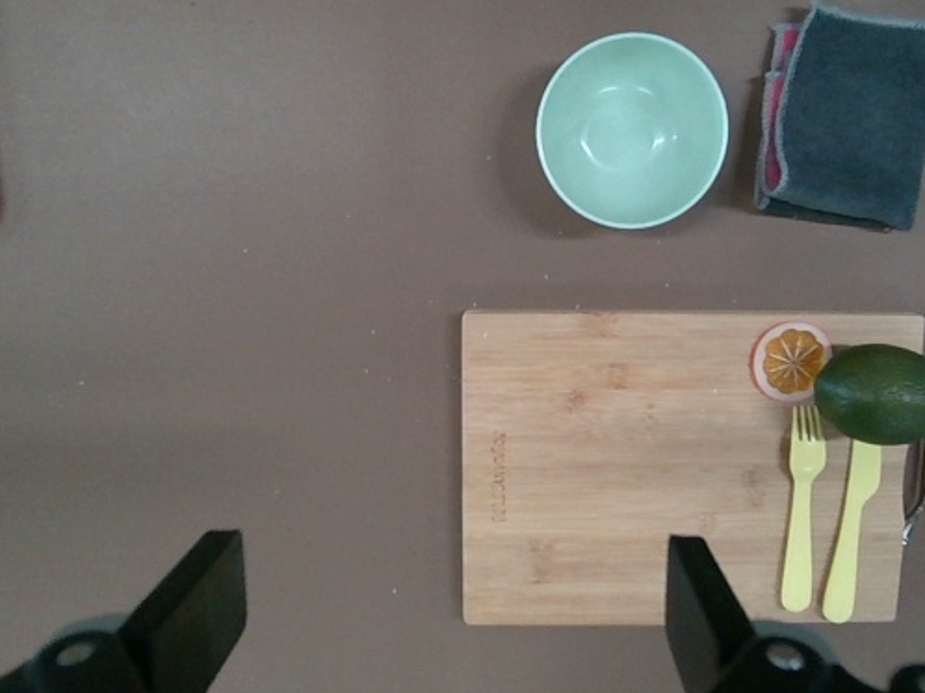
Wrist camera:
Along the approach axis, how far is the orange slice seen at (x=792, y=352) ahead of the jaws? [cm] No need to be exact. approx. 34 cm
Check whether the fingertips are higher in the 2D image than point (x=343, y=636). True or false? true
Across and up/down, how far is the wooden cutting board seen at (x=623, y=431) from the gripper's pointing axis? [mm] 95 mm right / 82 mm down
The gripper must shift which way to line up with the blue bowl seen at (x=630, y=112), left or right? right
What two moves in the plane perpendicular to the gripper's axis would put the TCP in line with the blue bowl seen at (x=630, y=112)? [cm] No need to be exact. 10 cm right / 14 cm up
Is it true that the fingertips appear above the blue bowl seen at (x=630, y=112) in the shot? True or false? false
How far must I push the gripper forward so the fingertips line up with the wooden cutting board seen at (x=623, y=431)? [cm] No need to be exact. approx. 34 cm
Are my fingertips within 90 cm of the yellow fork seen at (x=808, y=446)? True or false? true
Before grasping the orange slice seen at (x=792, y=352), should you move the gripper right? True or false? true
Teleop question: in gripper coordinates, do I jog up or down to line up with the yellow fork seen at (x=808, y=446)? down
